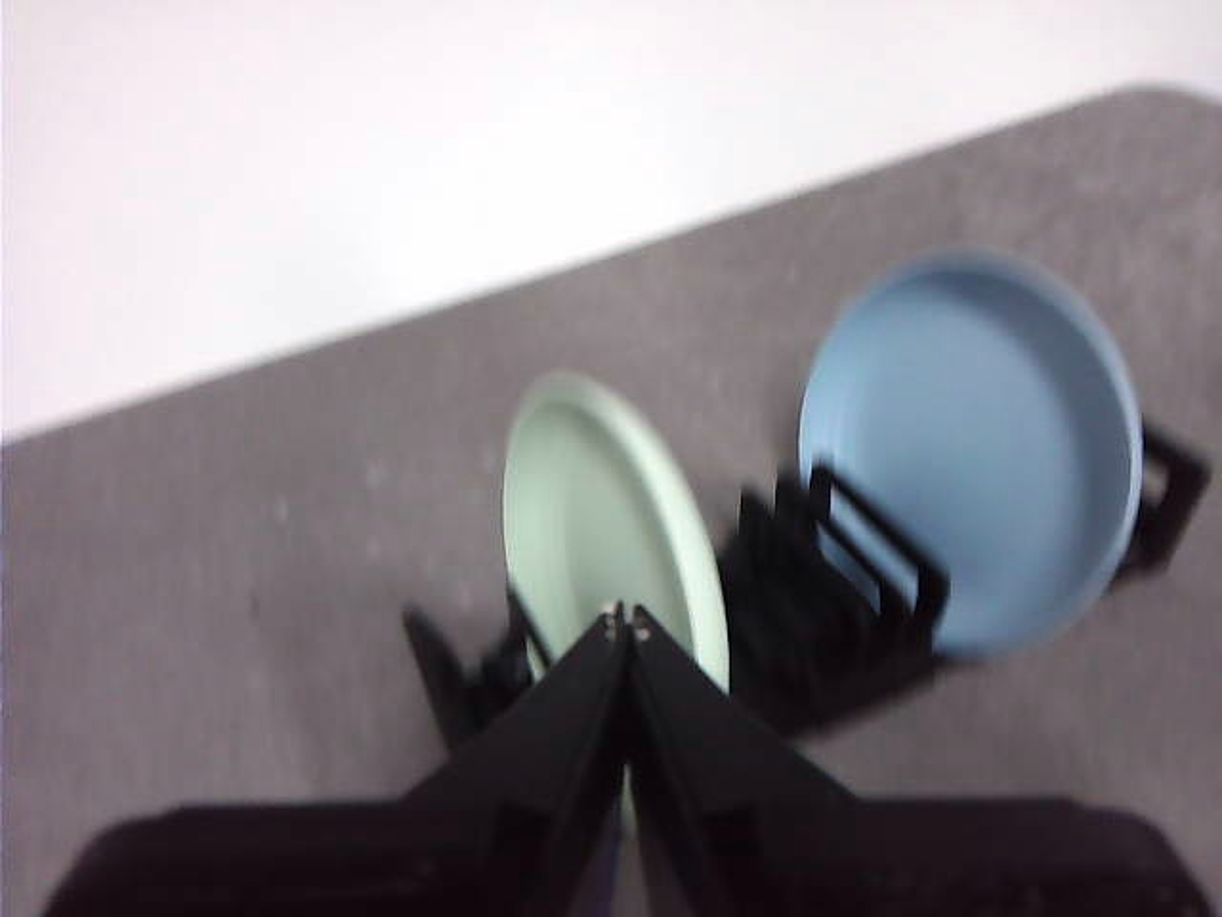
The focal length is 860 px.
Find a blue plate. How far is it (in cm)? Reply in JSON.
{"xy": [969, 390], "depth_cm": 45.4}
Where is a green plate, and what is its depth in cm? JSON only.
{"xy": [604, 526], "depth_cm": 41.2}
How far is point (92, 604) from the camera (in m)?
0.563
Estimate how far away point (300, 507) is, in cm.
61.1
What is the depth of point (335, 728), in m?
0.477
